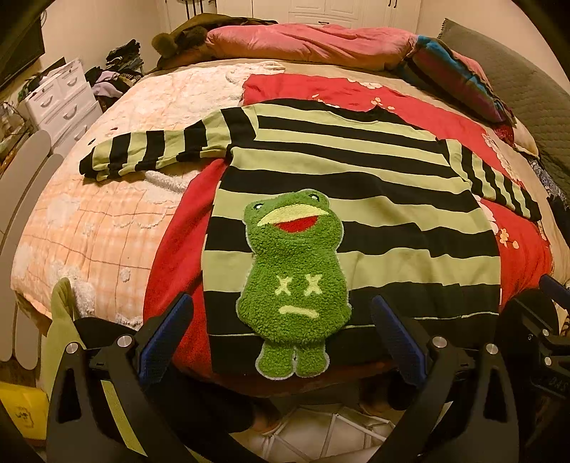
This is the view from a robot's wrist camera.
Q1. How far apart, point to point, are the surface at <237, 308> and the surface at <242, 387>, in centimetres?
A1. 10.1 centimetres

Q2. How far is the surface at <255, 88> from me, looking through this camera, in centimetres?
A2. 43.7 centimetres

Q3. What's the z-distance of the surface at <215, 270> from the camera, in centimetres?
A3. 20.8 centimetres

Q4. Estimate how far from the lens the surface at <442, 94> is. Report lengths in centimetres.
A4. 59.4 centimetres

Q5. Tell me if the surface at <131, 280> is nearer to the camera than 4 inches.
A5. no

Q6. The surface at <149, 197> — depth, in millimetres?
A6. 288 millimetres

